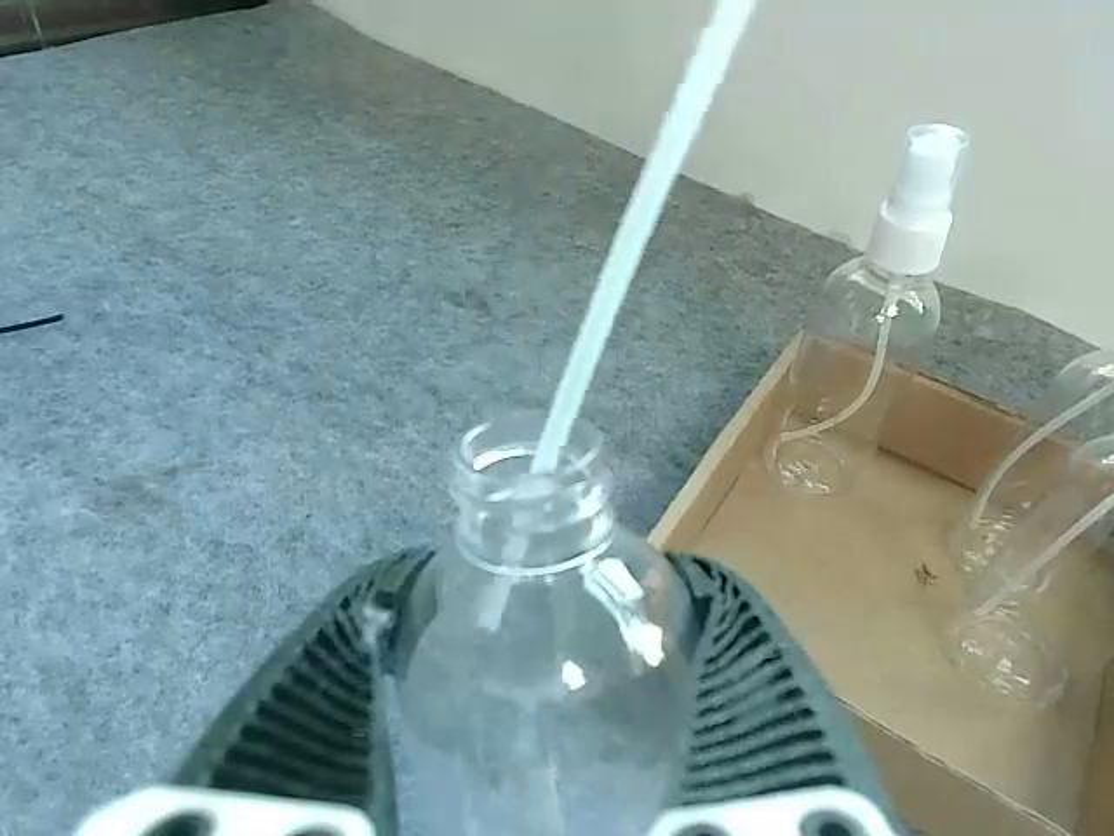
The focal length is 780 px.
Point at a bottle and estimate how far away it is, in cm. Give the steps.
Location: (872, 321)
Opposite edges: (789, 484), (965, 136)
Span in the image = sqrt((965 - 789)^2 + (484 - 136)^2) = 390 px
Actual span ≈ 14.4 cm
Distance from the camera = focal length * actual span / span in the image = 780 * 14.4 / 390 = 28.8 cm
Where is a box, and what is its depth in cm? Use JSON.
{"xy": [857, 570], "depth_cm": 29.2}
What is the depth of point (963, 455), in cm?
31.9
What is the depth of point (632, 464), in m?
0.319
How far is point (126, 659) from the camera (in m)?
0.239
